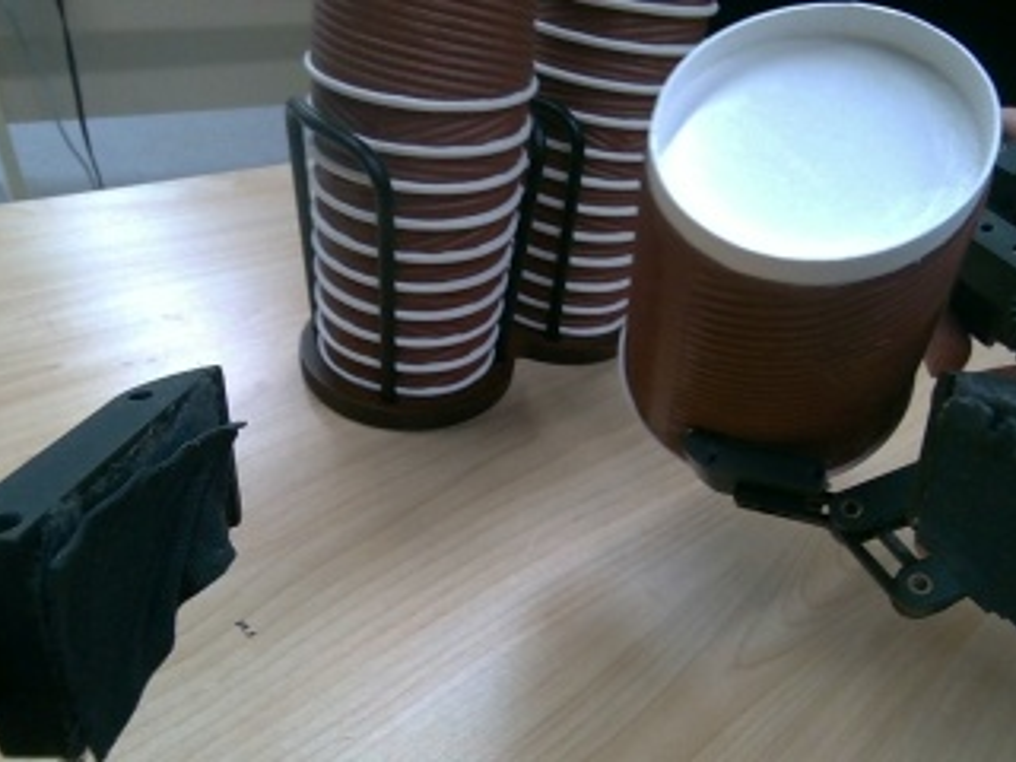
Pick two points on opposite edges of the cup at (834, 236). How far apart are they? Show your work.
Actual size: about 6.6 cm
Opposite edges: (642, 213), (963, 252)
Apparent size = sqrt((963 - 642)^2 + (252 - 213)^2) = 323 px
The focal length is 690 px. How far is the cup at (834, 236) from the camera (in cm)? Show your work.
Distance from the camera = focal length * actual size / apparent size = 690 * 6.6 / 323 = 14.1 cm
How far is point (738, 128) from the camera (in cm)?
14.8
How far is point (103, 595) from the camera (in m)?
0.063
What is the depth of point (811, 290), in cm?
13.8
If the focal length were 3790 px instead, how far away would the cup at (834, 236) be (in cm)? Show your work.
Distance from the camera = focal length * actual size / apparent size = 3790 * 6.6 / 323 = 77.4 cm
